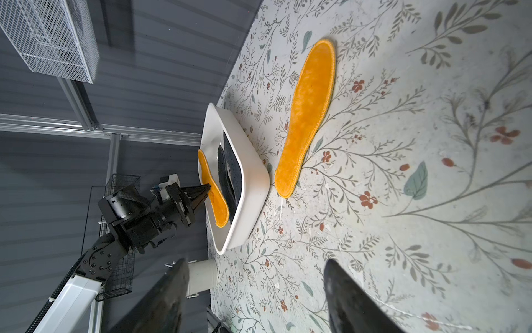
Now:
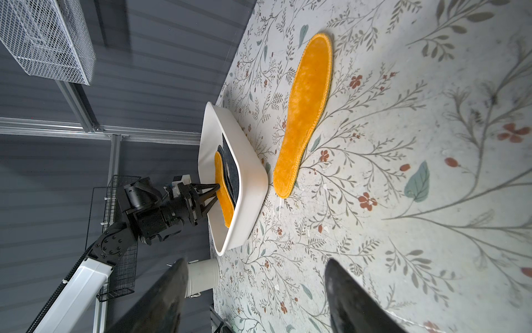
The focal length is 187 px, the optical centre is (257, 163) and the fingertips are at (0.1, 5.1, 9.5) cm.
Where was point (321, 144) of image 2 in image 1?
[324, 145]
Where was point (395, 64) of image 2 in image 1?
[396, 70]
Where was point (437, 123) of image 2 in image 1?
[434, 126]
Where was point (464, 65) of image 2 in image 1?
[460, 72]
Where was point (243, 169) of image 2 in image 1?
[245, 170]
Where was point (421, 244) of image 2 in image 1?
[419, 240]
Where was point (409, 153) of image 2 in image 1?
[408, 154]
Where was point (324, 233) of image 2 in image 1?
[325, 231]
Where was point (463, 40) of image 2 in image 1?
[459, 50]
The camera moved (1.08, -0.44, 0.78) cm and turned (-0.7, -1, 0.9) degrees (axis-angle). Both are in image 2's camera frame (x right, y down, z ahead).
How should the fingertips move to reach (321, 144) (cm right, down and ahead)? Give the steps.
Same point in image 1: (324, 145)
Lens distortion: small
Corrected for the turn = (324, 145) rotated by (0.7, 1, -0.9) degrees = (327, 141)
Shift in x = 327 − 321 = 6 px, too small to triangulate
Estimated depth ≈ 25.9 cm
Right of the camera = (x − centre x) × depth ÷ focal length = (321 − 257) × 25.9 ÷ 187 = 8.9 cm
Down from the camera = (y − centre y) × depth ÷ focal length = (144 − 163) × 25.9 ÷ 187 = -2.6 cm
From the fingertips = (right, down, depth) − fingertips = (8.9, -2.6, 25.9) − (0.1, 5.1, 9.5) = (8.8, -7.7, 16.4) cm
If I closed now, would that point be between the fingertips? no
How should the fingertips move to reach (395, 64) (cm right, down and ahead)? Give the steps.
Same point in image 1: (396, 70)
Lens distortion: small
Corrected for the turn = (396, 70) rotated by (0.7, 1, -0.9) degrees = (401, 64)
Shift in x = 401 − 395 = 6 px, too small to triangulate
Estimated depth ≈ 17.6 cm
Right of the camera ≈ 13.1 cm
Down from the camera ≈ -8.7 cm
From the fingertips = (right, down, depth) − fingertips = (13.1, -8.7, 17.6) − (0.1, 5.1, 9.5) = (13.0, -13.8, 8.1) cm
If I closed now, would that point be between the fingertips? no
